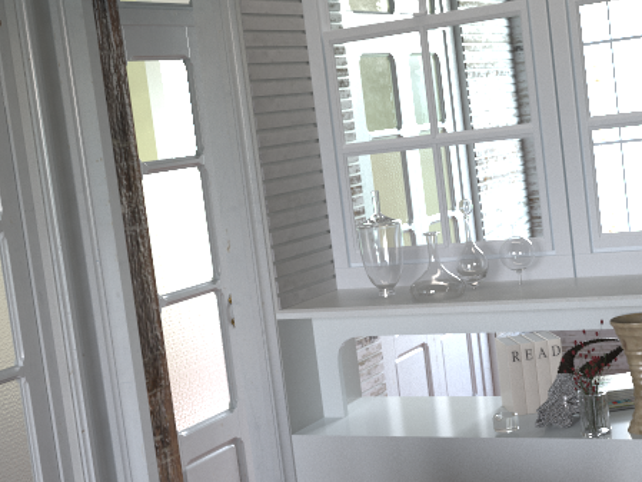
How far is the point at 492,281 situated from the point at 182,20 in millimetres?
1522

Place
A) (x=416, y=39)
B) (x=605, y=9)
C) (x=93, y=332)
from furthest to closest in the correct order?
(x=93, y=332) → (x=416, y=39) → (x=605, y=9)

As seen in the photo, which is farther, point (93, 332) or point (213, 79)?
point (93, 332)

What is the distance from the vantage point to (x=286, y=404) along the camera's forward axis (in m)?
3.49

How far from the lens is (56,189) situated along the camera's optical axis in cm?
363

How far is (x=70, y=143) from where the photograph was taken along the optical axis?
3706mm

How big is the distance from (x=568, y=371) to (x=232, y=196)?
1018mm

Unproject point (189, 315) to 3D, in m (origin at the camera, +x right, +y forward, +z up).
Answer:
(-0.45, 4.30, -0.25)

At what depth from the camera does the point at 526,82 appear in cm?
340

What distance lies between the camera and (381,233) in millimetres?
3414

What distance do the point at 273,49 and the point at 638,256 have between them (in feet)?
3.75

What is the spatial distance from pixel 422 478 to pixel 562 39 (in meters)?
1.21

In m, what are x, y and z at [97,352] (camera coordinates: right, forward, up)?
(-0.66, 3.78, -0.33)

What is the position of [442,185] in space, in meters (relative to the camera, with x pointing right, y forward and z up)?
(0.34, 3.54, 0.16)

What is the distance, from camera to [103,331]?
3.74m

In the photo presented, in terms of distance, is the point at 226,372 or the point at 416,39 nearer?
the point at 416,39

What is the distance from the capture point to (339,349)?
3611 mm

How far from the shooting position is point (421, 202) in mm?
3602

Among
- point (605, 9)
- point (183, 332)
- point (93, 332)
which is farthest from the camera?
point (183, 332)

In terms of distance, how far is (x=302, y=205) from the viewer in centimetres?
361

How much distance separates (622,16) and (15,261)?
1783 millimetres

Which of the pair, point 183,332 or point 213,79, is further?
point 183,332

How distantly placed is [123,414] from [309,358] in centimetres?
61
